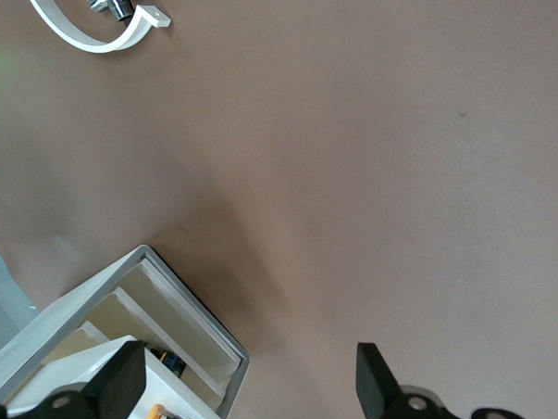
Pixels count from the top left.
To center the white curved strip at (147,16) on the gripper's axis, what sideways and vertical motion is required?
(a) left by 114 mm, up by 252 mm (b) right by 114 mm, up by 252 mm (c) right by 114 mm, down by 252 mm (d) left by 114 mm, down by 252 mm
(a)
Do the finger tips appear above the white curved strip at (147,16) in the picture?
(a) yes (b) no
(b)
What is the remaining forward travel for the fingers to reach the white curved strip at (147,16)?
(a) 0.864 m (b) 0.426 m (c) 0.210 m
(c)
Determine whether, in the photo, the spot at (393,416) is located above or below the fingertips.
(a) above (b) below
(b)
